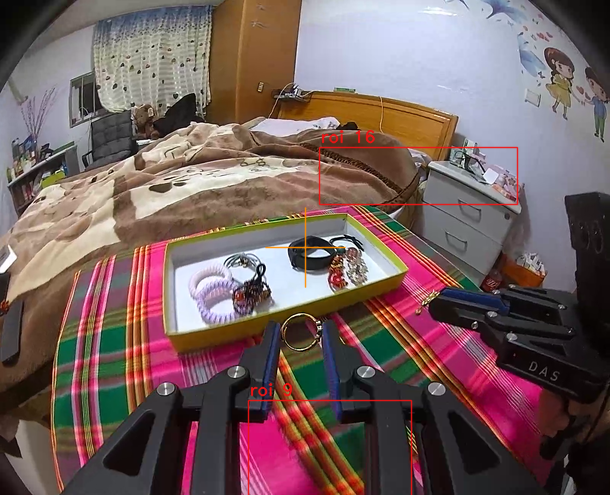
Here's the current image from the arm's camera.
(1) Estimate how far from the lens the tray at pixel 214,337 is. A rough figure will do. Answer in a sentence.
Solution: In camera coordinates, the tray at pixel 214,337 has a depth of 20 cm.
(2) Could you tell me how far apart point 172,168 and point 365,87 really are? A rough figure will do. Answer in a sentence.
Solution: Going straight from point 172,168 to point 365,87 covers 131 cm.
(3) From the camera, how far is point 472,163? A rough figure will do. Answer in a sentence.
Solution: Seen from the camera, point 472,163 lies at a depth of 80 cm.
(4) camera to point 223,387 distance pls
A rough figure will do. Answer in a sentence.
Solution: The camera is separated from point 223,387 by 7 cm.
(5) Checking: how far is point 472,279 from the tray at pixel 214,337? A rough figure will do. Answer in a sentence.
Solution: Between point 472,279 and the tray at pixel 214,337, the distance is 98 cm.
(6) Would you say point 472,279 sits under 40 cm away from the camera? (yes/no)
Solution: no
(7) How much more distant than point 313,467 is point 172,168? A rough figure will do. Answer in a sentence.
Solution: The difference in camera distance, point 172,168 minus point 313,467, is 69 cm.
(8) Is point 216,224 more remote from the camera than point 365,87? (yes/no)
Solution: no
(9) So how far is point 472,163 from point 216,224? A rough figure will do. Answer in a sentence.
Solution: Point 472,163 and point 216,224 are 110 cm apart.
